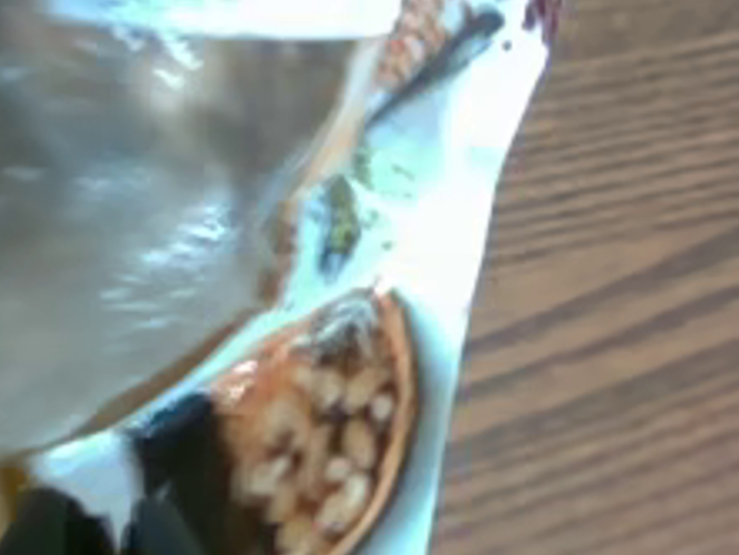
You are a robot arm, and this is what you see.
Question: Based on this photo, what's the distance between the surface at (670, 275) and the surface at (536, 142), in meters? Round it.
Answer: ~0.04 m.

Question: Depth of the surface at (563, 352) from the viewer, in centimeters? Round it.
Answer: ~19 cm.

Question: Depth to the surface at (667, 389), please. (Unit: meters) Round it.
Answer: ~0.21 m.

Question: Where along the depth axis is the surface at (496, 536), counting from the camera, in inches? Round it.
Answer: ~8 in.

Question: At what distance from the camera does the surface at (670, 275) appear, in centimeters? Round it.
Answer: ~19 cm.

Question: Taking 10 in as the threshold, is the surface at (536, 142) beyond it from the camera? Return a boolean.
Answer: False

